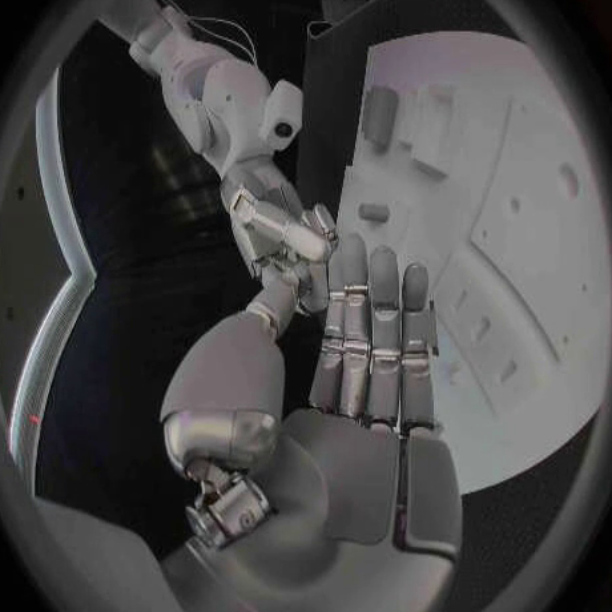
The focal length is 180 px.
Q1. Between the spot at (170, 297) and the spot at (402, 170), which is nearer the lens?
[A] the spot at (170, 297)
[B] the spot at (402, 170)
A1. [B]

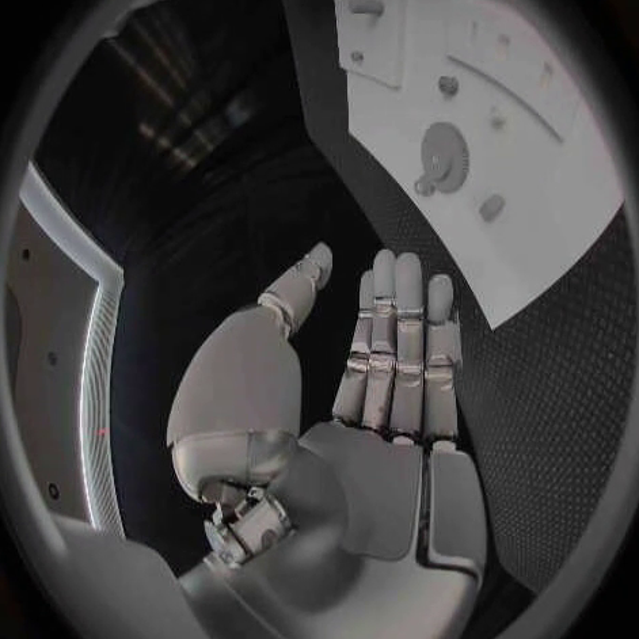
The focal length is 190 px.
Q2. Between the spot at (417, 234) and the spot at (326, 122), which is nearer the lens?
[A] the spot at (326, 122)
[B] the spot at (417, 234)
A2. [B]

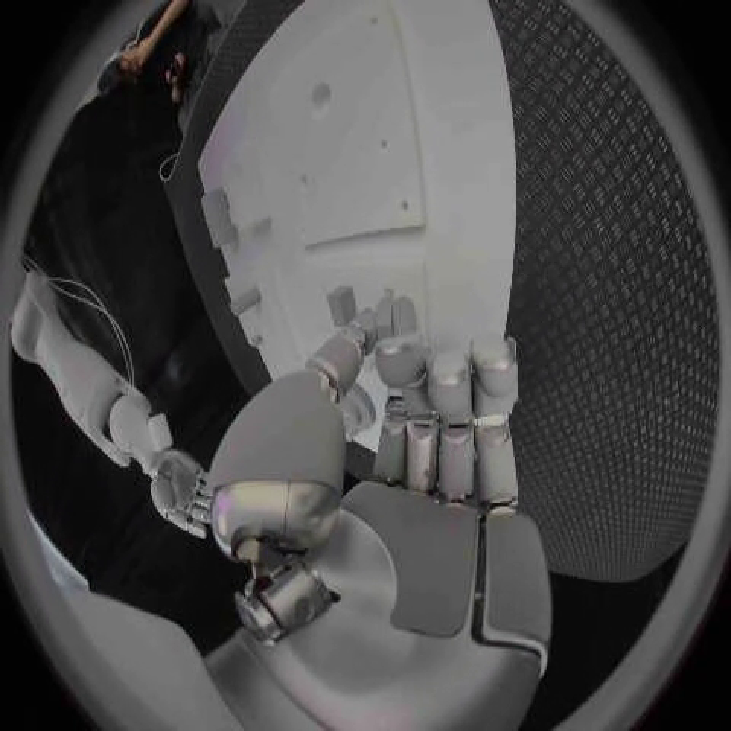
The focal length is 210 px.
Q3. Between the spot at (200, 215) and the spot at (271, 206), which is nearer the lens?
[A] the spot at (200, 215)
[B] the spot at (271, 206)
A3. [B]

